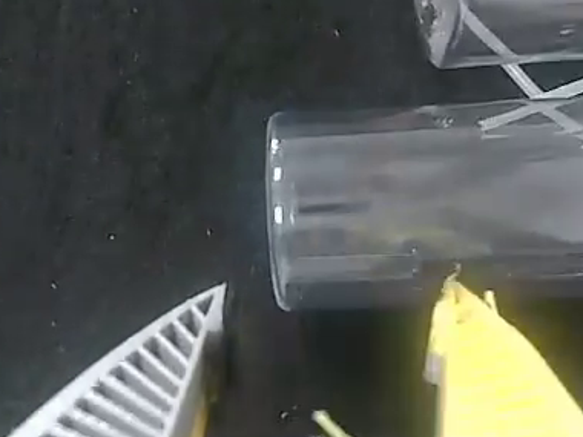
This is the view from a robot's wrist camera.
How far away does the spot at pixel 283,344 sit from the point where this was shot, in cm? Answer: I'd estimate 17 centimetres.
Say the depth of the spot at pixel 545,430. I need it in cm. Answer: The spot at pixel 545,430 sits about 9 centimetres away.
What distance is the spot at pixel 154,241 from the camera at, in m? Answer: Somewhere near 0.18 metres.
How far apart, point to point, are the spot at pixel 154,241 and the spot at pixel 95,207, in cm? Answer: Around 2 centimetres, point to point.
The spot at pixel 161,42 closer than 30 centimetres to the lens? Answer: yes
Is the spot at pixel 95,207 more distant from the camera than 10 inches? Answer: no
